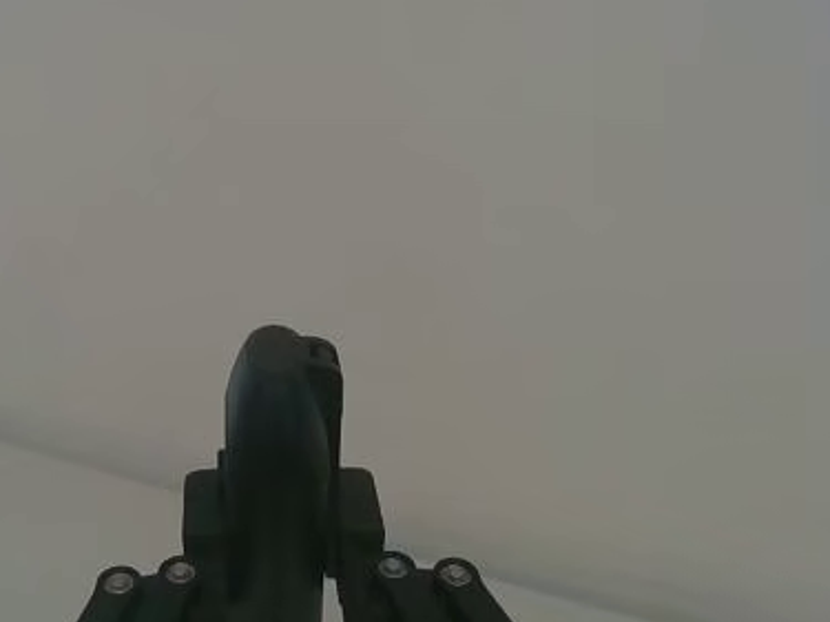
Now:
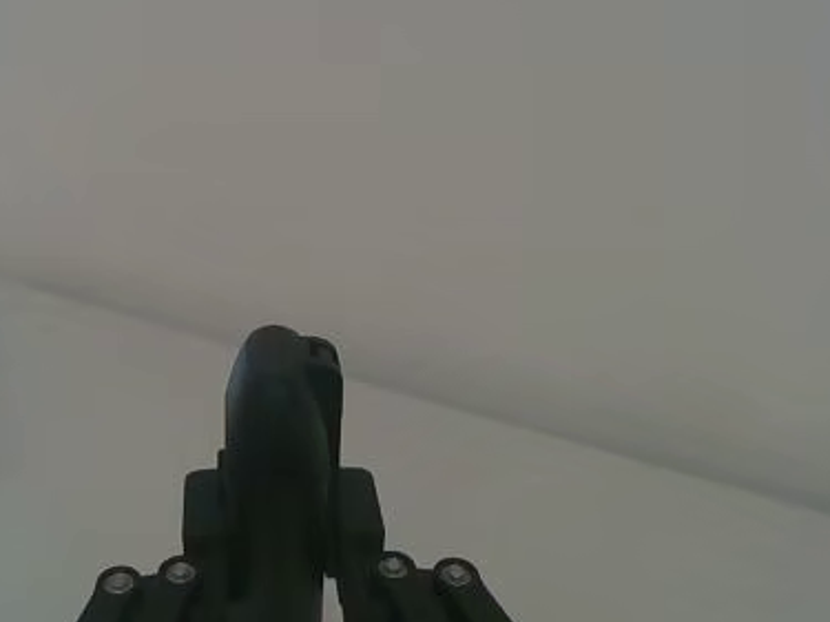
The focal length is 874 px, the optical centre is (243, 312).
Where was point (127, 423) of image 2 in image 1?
[33, 548]
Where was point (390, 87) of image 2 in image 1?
[255, 263]
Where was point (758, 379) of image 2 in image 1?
[540, 496]
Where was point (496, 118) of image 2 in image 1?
[338, 291]
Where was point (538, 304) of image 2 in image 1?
[376, 438]
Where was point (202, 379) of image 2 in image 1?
[98, 505]
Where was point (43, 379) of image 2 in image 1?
out of view
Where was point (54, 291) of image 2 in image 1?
out of view
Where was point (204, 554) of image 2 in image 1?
on the gripper
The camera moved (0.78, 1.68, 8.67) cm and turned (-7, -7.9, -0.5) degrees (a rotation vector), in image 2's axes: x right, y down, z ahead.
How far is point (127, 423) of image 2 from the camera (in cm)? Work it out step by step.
Match in image 1: (33, 548)
Lens distortion: small
With the camera's turn undone = (33, 548) rotated by (7, 7.9, 0.5) degrees = (159, 431)
Shift in x = 159 − 127 = 32 px
Pixels from centre = 159 − 243 = -84 px
Depth = (focal length × move right − pixels from centre × move ahead) / shift = (874 × 0.78 − (-84) × 8.67) / 32 = (681.72 − (-728.28)) / 32 = 1410 / 32 = 44.1 cm
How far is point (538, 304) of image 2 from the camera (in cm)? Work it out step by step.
Match in image 1: (376, 438)
Lens distortion: small
With the camera's turn undone = (376, 438) rotated by (7, 7.9, 0.5) degrees = (500, 334)
Shift in x = 500 − 538 = -38 px
Pixels from centre = 500 − 243 = 257 px
Depth = (focal length × move right − pixels from centre × move ahead) / shift = (874 × 0.78 − 257 × 8.67) / (-38) = (681.72 − 2228.19) / (-38) = -1546.47 / (-38) = 40.7 cm
